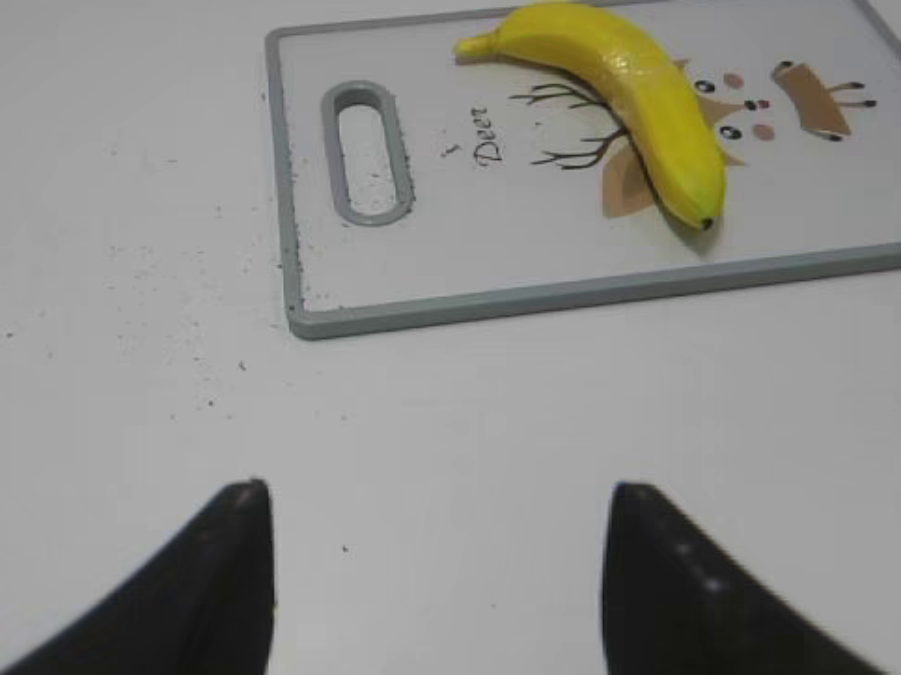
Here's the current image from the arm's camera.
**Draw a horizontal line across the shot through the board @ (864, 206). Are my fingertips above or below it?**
below

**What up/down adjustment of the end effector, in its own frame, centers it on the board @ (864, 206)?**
down 36 mm

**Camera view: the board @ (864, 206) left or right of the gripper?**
right

